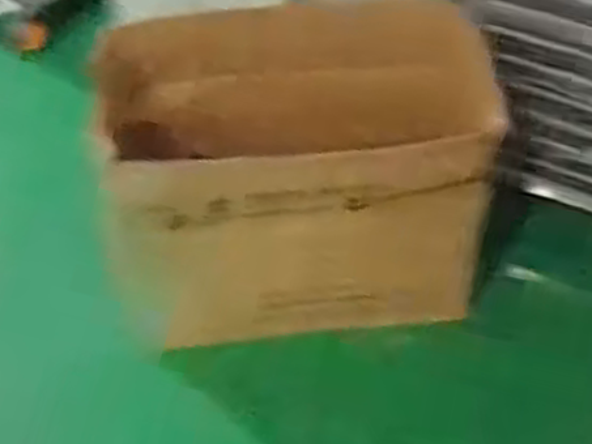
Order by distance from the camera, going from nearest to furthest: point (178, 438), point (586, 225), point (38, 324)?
point (178, 438)
point (586, 225)
point (38, 324)

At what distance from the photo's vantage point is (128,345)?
2.002 meters

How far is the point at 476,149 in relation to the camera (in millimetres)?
1842

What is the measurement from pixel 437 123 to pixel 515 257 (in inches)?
18.63

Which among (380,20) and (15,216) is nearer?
(380,20)

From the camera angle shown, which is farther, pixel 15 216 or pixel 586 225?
pixel 15 216

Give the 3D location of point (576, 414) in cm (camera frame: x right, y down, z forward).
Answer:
(57.1, 39.0, 195.5)

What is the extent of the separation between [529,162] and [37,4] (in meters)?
1.423

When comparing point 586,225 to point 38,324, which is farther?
point 38,324

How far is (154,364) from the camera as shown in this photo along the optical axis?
6.477 feet

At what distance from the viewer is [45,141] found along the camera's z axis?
2677 millimetres

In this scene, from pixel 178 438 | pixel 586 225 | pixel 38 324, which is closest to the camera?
pixel 178 438

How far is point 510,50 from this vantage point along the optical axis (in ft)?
6.442

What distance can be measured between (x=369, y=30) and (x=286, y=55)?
0.546ft

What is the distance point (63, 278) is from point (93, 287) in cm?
8.1

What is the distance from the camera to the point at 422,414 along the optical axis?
6.514 feet

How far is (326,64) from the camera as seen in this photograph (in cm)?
186.9

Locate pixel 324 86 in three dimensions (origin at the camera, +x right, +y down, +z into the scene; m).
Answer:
(0.057, -0.265, 1.881)

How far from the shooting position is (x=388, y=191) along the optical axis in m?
1.932

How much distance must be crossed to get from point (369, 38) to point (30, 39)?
115.0 cm

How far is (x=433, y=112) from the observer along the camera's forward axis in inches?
72.82

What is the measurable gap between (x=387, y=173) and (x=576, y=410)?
61.9 cm

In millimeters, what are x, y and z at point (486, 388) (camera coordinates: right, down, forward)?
(391, 339, 1981)
